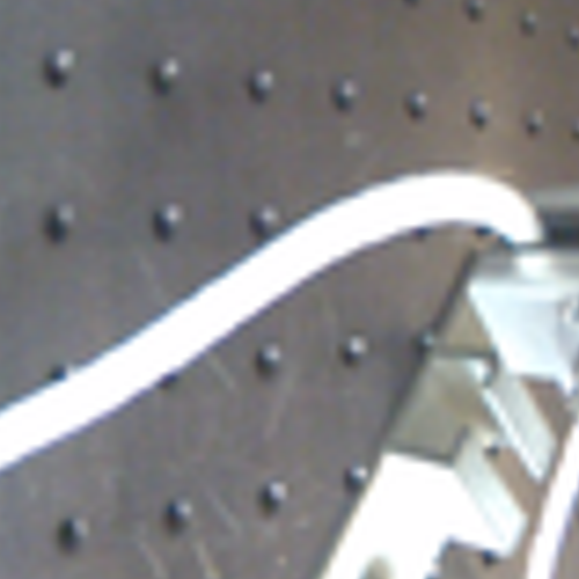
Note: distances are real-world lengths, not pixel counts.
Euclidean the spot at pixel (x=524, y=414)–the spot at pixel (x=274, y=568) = 2.8 in
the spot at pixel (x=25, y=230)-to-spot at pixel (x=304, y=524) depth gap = 1.4 in
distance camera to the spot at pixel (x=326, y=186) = 7.7 in
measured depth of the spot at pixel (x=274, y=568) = 7.3 in
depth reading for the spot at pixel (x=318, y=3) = 7.7 in
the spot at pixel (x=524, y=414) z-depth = 7.6 in
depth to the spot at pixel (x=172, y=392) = 6.8 in
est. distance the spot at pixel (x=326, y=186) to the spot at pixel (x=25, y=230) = 3.0 in
